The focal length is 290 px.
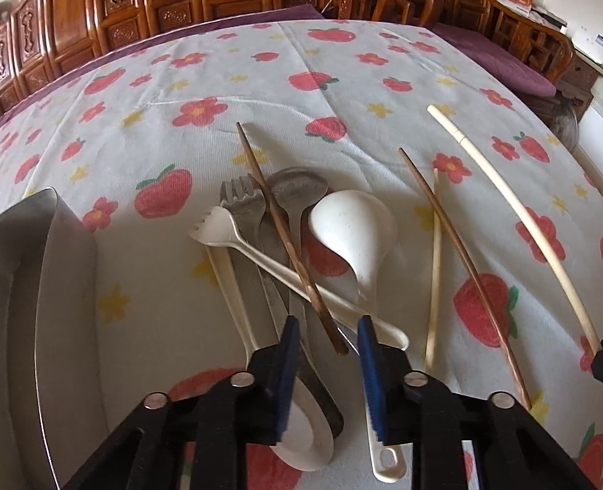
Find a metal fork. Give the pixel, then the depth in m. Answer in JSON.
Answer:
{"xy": [245, 200], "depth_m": 0.178}

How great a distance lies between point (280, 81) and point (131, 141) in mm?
167

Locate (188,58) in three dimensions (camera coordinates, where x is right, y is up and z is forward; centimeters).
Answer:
(-17.2, 27.1, 33.9)

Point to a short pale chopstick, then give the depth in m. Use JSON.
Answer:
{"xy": [435, 271], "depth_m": 0.163}

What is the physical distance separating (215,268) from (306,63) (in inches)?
11.28

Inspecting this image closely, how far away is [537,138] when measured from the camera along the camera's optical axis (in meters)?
0.26

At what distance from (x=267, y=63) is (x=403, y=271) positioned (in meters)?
0.30

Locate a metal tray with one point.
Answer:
(52,290)

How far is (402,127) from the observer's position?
0.788 feet

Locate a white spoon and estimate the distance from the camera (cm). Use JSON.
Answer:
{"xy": [354, 233], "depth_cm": 15.3}

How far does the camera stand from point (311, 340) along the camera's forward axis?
0.475ft

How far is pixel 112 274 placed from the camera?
0.538 ft

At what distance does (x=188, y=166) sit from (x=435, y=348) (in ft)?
0.70

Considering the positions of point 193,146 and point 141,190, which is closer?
point 141,190

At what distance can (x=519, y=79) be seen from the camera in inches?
23.95

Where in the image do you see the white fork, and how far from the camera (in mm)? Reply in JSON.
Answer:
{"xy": [283, 269], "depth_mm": 149}

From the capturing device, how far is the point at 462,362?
0.14m

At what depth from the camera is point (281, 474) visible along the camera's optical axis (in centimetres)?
10.8

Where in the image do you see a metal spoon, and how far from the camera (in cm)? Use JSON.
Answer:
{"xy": [297, 186], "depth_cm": 19.2}

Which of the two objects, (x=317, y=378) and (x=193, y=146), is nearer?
(x=317, y=378)

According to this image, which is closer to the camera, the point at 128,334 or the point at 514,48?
the point at 128,334

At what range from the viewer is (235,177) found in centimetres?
20.5

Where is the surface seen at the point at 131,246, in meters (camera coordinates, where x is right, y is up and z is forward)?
(-0.117, 0.000, 0.175)
